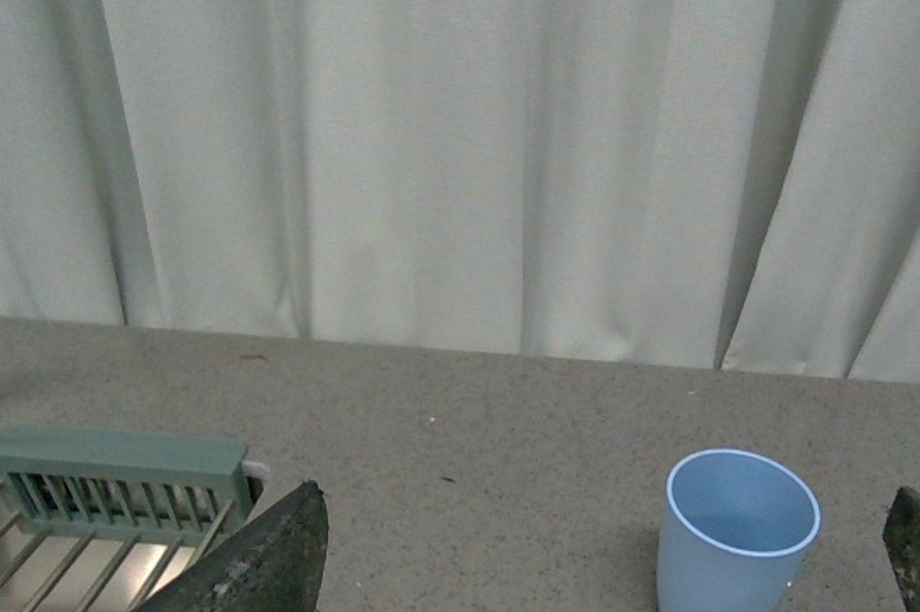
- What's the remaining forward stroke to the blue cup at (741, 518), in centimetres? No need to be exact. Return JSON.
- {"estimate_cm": 23}
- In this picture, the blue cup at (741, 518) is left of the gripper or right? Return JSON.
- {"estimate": "right"}
